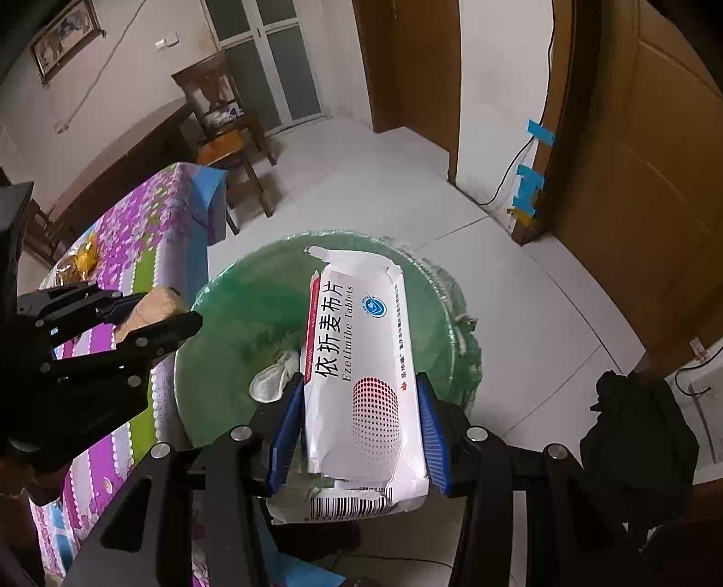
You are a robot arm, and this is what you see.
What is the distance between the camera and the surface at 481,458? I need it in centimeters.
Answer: 6.2 centimeters
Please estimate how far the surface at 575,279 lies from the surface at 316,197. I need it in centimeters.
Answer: 137.5 centimeters
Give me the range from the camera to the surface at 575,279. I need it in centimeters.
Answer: 99.0 centimeters
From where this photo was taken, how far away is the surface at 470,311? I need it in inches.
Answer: 39.3 inches
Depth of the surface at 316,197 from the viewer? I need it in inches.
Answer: 59.1 inches
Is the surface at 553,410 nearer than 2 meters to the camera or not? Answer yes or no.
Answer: Yes
